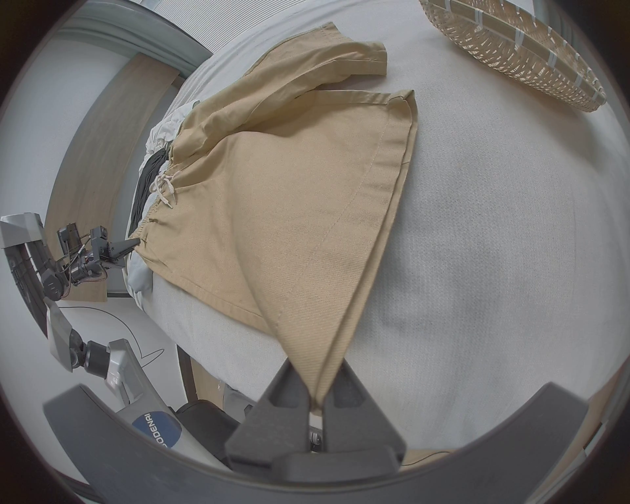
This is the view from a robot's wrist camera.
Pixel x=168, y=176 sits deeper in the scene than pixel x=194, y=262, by 7 centimetres.
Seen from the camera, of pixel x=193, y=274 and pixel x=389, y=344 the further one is pixel x=193, y=274.
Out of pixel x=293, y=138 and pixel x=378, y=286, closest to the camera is pixel x=378, y=286.
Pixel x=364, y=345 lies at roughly 11 centimetres from the camera.
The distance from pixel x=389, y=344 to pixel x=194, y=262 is 24 centimetres.
